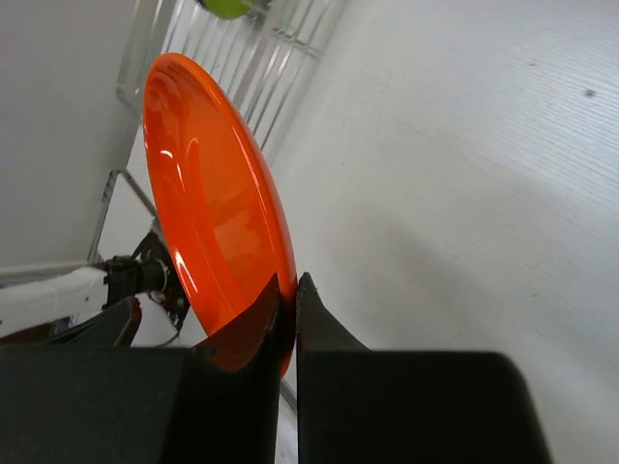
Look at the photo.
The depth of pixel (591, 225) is 31.6 centimeters.
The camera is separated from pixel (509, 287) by 35.8 centimeters.
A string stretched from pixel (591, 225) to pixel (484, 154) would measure 11.2 centimeters.
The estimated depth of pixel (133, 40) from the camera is 74.8 centimeters.
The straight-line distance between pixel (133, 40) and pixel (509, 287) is 80.1 centimeters.
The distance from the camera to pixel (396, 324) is 43.4 centimeters.
